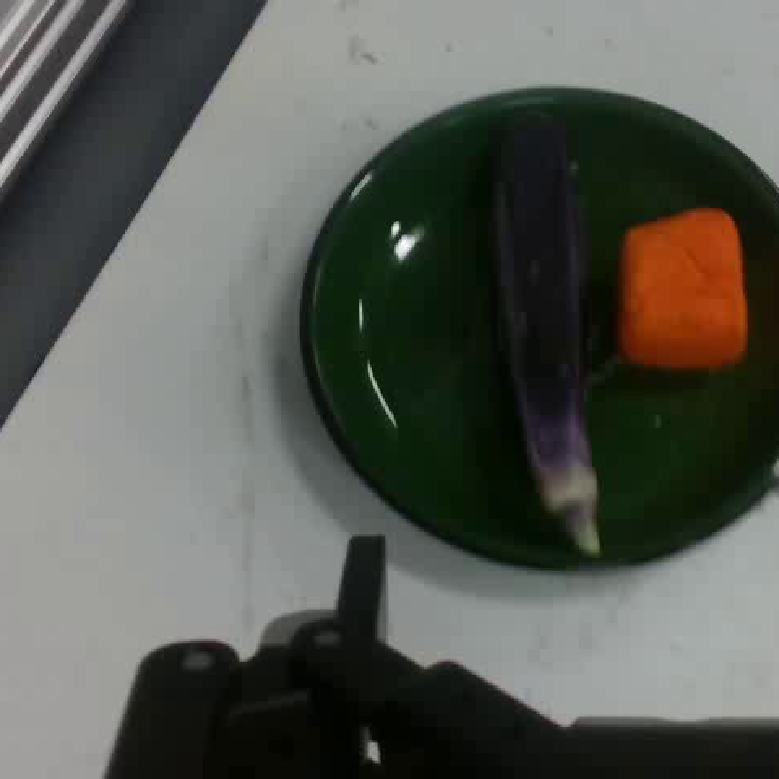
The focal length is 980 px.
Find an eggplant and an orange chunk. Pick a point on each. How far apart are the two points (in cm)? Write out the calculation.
Eggplant: pixel (546, 325), depth: about 39.6 cm
Orange chunk: pixel (684, 288), depth: about 39.2 cm
Offset across the image: about 5.6 cm
Depth offset = 39.6 - 39.2 = 0.4 cm
Straight-line distance = sqrt(offset across the image^2 + depth offset^2) = sqrt(5.6^2 + 0.4^2) = 5.6 cm
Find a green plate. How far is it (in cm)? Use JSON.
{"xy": [390, 391], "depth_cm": 42.7}
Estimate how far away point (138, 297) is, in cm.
45.3
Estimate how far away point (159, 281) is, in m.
0.456
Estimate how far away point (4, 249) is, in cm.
46.6
